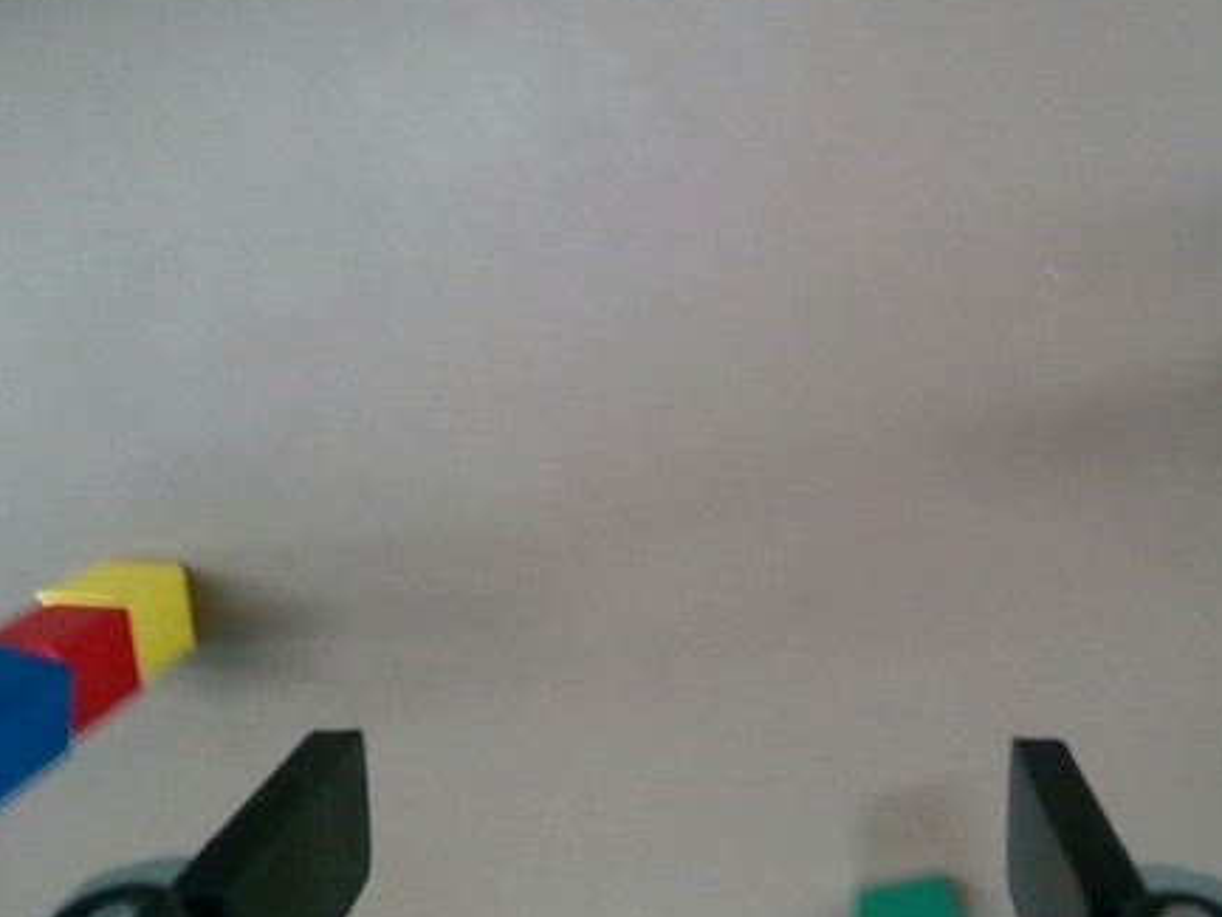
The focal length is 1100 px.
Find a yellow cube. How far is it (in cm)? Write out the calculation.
Pixel: (139, 588)
Endpoints: (92, 569), (193, 645)
Span in pixels = sqrt((193 - 92)^2 + (645 - 569)^2) = 126 px
Physical span: about 6.7 cm
Distance = focal length * physical span / span in pixels = 1100 * 6.7 / 126 = 58.5 cm
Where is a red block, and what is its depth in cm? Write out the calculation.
Pixel: (83, 639)
Endpoints: (39, 610), (124, 700)
Span in pixels = sqrt((124 - 39)^2 + (700 - 610)^2) = 124 px
Physical span: about 6.2 cm
Distance = focal length * physical span / span in pixels = 1100 * 6.2 / 124 = 55.0 cm
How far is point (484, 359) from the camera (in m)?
0.548
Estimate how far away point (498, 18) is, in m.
0.507
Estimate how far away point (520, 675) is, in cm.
58.7
